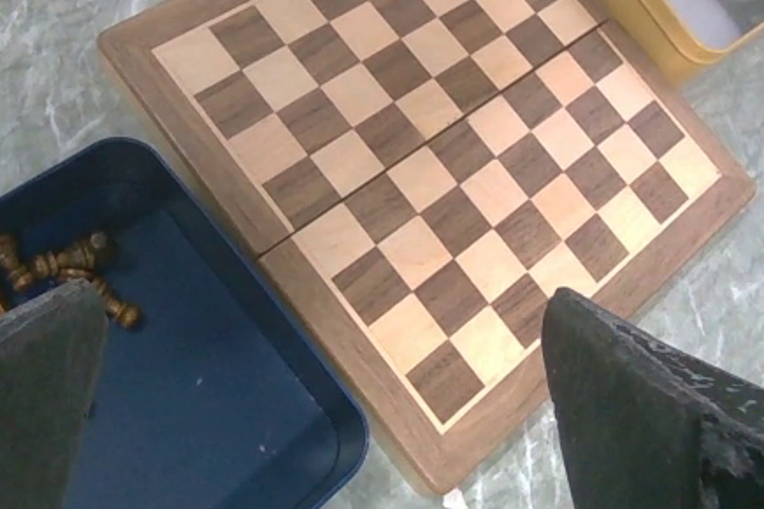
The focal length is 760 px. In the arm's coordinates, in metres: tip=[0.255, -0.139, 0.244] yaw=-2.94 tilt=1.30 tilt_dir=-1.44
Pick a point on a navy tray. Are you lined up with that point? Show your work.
Navy tray: at (225, 430)
Spot straight below the gripper: (202, 431)
Error right in the image: about 0.010 m
Error up in the image: about 0.001 m
Image right, in the arm's axes = (cos(yaw), sin(yaw)) = (cos(-2.94), sin(-2.94)) = (-0.980, -0.200)
Image up, in the arm's axes = (-sin(yaw), cos(yaw)) = (0.200, -0.980)
Move = error right * image right + error up * image up = 0.010 * (-0.980, -0.200) + 0.001 * (0.200, -0.980) = (-0.010, -0.003) m
New position = tip + move = (0.255, -0.139) + (-0.010, -0.003) = (0.245, -0.142) m
Distance to move = sqrt((-0.010)^2 + (-0.003)^2) = 0.010 m
Lined up (within 0.02 m)? 0.010 < 0.02, so yes
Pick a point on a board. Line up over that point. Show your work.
Board: at (454, 160)
Spot straight below the gripper: (202, 431)
Error right in the image: about 0.122 m
Error up in the image: about 0.149 m
Image right, in the arm's axes = (cos(yaw), sin(yaw)) = (cos(-2.94), sin(-2.94)) = (-0.980, -0.200)
Image up, in the arm's axes = (-sin(yaw), cos(yaw)) = (0.200, -0.980)
Move = error right * image right + error up * image up = 0.122 * (-0.980, -0.200) + 0.149 * (0.200, -0.980) = (-0.090, -0.170) m
New position = tip + move = (0.255, -0.139) + (-0.090, -0.170) = (0.165, -0.309) m
Distance to move = sqrt((-0.090)^2 + (-0.170)^2) = 0.192 m
Lined up before the move (within 0.02 m)? 0.192 >= 0.02, so no
